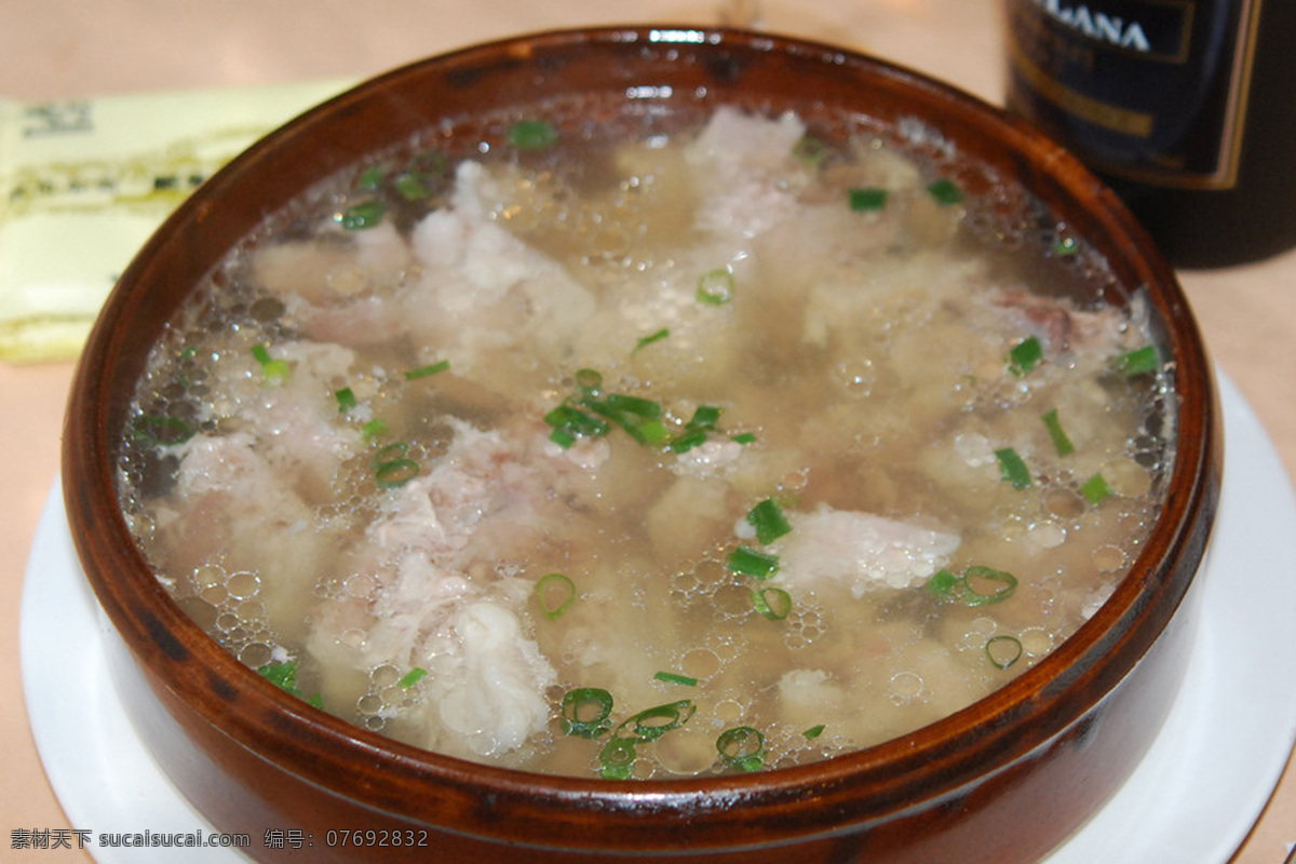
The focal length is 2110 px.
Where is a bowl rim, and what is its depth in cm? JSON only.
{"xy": [707, 794], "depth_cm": 40.8}
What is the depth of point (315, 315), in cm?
56.1
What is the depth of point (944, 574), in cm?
49.3
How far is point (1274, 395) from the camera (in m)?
0.608
